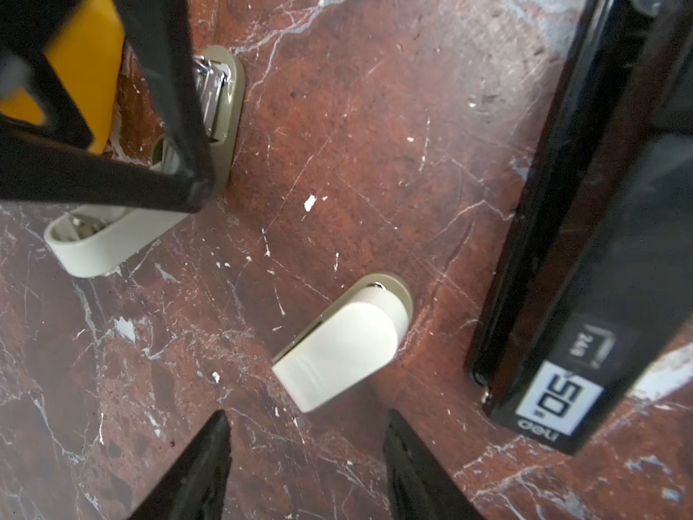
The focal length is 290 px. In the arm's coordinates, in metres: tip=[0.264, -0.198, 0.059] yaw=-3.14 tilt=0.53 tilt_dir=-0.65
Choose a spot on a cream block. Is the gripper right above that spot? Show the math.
Cream block: pixel (342, 351)
Where the gripper would land: (324, 396)
Error right in the picture ≈ 0.008 m
Error up in the picture ≈ 0.020 m
Picture right, in the arm's axes = (cos(yaw), sin(yaw)) = (cos(-3.14), sin(-3.14)) = (-1.000, -0.002)
Picture up, in the arm's axes = (-sin(yaw), cos(yaw)) = (0.002, -1.000)
Move = error right × picture right + error up × picture up = 0.008 × (-1.000, -0.002) + 0.020 × (0.002, -1.000) = (-0.008, -0.020) m
New position = tip + move = (0.264, -0.198) + (-0.008, -0.020) = (0.256, -0.218) m
Length of the move = √((-0.008)² + (-0.020)²) = 0.022 m
Lined up (within 0.02 m)? 0.022 ≥ 0.02, so no
